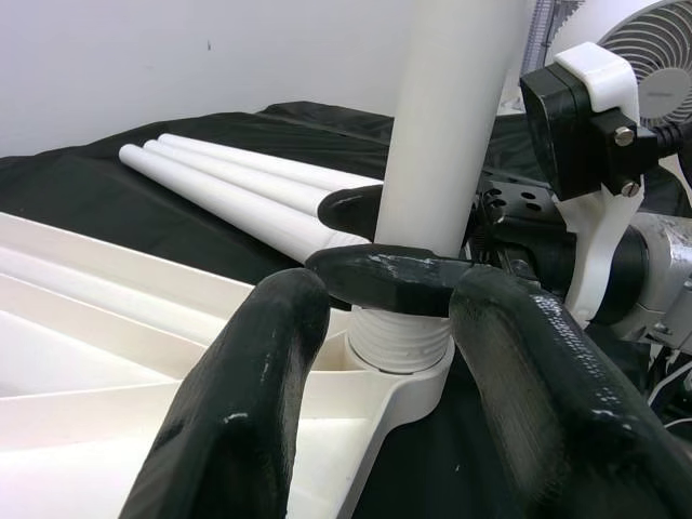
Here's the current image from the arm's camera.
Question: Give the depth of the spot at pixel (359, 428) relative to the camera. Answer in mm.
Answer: About 203 mm.

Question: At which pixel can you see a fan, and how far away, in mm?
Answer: (649, 44), 510 mm

